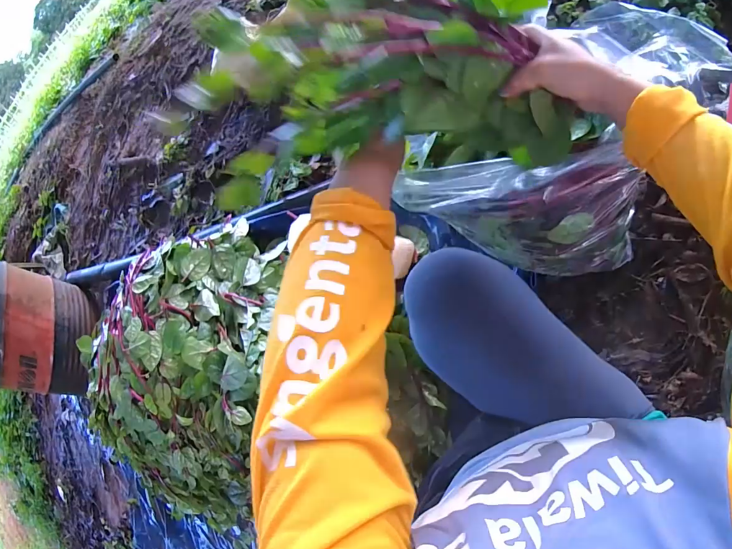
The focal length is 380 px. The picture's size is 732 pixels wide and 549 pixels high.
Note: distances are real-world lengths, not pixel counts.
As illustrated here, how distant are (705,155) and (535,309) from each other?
261 millimetres

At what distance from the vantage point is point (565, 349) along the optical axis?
0.40 meters

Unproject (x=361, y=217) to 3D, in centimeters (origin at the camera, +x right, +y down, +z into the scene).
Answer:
(-0.4, -4.8, 31.8)

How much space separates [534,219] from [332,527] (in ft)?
1.47

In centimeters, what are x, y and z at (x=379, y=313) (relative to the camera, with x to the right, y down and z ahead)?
(1.0, 3.0, 29.5)

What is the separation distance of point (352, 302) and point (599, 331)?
668mm

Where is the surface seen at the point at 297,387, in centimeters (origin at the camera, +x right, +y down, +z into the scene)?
(-4.8, 7.4, 24.3)

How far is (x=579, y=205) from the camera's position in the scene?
44.4 centimetres

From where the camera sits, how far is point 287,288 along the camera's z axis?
0.956ft

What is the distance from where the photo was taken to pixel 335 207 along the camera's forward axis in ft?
1.05

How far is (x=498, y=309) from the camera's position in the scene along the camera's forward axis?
41.6cm

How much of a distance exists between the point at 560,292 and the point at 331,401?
0.70 m

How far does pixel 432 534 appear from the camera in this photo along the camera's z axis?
228 millimetres

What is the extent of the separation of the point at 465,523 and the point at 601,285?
0.69 m

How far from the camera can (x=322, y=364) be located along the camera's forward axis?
0.26 meters

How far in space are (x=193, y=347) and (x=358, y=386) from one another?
65.0 cm

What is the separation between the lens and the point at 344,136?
35.9 cm

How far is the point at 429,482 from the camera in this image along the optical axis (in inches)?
17.41
